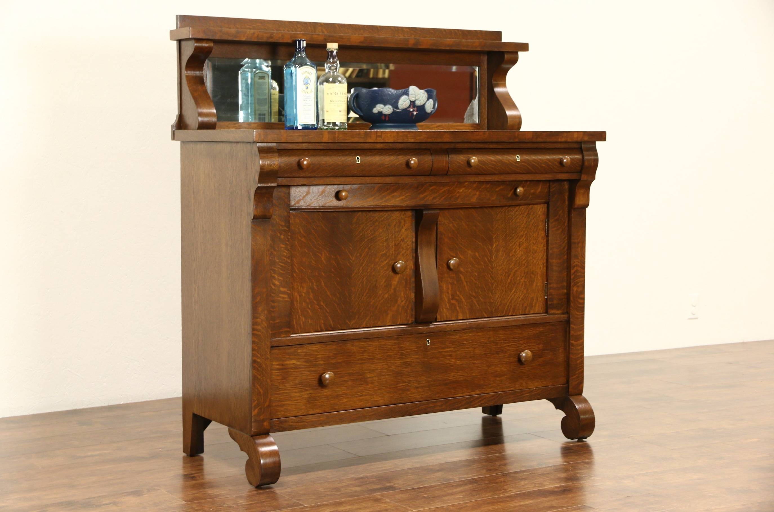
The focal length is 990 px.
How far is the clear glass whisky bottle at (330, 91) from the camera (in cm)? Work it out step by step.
Edges: (332, 42), (332, 129)
Actual size ≈ 25.5 cm
Size in pixels = 129 − 42 = 87 px
Depth = focal length × actual size ÷ size in pixels = 990 × 25.5 ÷ 87 = 290.2 cm
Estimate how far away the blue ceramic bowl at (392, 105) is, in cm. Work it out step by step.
Edges: (347, 102), (437, 102)
Actual size ≈ 27.1 cm
Size in pixels = 437 − 347 = 90 px
Depth = focal length × actual size ÷ size in pixels = 990 × 27.1 ÷ 90 = 298.1 cm
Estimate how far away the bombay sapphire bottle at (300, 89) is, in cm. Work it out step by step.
Edges: (300, 38), (300, 129)
Actual size ≈ 25.9 cm
Size in pixels = 129 − 38 = 91 px
Depth = focal length × actual size ÷ size in pixels = 990 × 25.9 ÷ 91 = 281.8 cm
